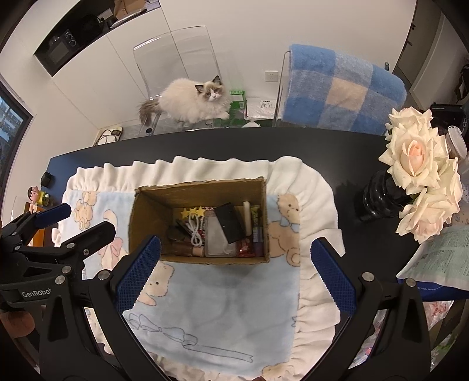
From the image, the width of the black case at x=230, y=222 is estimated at 3.1 cm.
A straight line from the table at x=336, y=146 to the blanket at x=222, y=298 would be 42.3 cm long.
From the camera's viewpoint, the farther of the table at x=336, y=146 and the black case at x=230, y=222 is the table.
